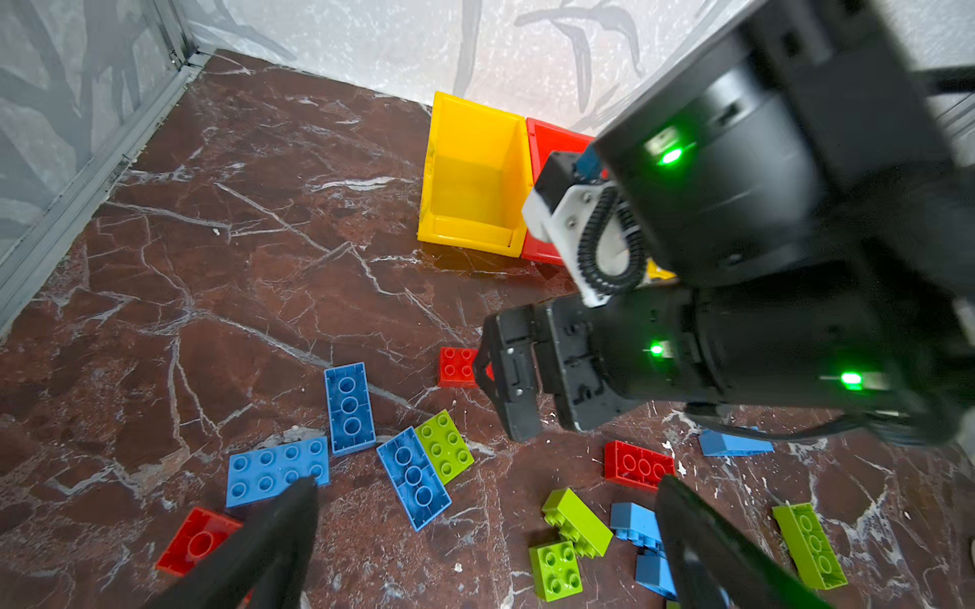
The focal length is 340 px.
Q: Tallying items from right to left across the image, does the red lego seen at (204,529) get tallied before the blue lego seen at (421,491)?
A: no
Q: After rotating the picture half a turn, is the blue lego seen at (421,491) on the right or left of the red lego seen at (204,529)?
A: left
